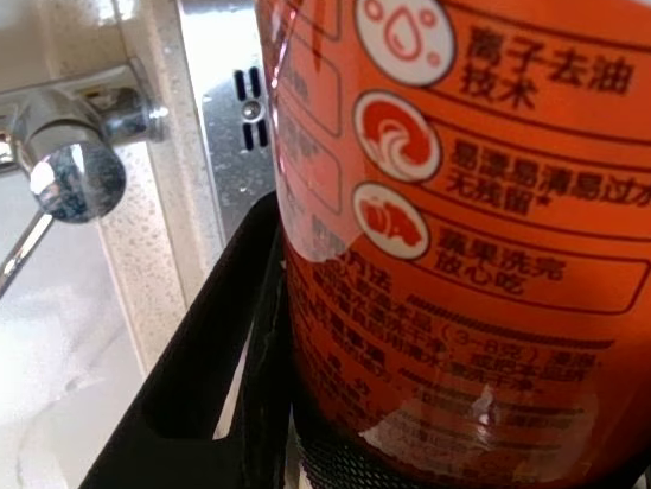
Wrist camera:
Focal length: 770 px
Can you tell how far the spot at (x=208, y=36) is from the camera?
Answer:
About 40.7 centimetres from the camera.
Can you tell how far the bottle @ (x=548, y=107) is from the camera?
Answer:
About 4.6 centimetres from the camera.
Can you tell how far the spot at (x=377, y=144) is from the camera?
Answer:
About 5.4 centimetres from the camera.
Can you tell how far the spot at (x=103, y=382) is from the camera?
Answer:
About 58.8 centimetres from the camera.
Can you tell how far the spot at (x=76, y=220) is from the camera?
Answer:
About 39.5 centimetres from the camera.
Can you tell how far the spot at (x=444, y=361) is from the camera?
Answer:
About 6.3 centimetres from the camera.
